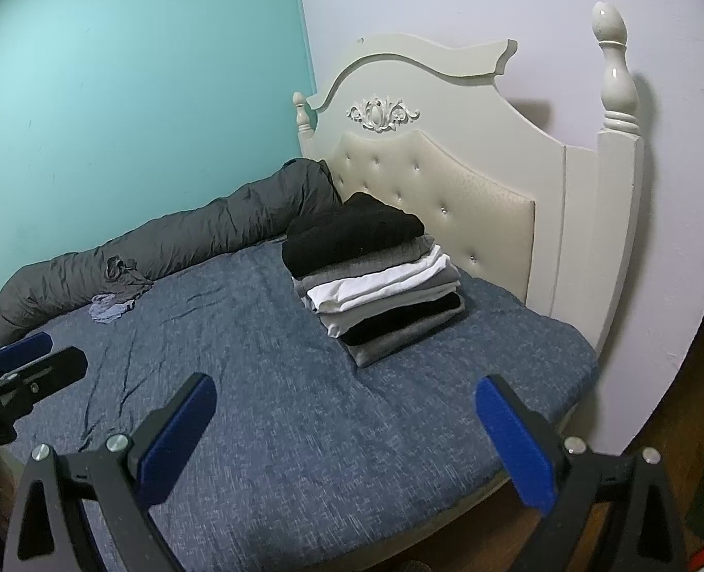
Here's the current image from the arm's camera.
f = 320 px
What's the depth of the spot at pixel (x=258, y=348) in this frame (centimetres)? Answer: About 66.5 centimetres
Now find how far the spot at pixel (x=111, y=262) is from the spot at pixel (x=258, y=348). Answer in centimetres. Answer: About 86.4 centimetres
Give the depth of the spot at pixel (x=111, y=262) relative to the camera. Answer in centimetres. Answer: About 100.0 centimetres
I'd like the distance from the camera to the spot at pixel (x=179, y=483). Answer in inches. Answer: About 14.5 inches
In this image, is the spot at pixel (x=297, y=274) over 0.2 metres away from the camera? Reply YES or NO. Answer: YES
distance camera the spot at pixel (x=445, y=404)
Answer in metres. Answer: About 0.435 metres
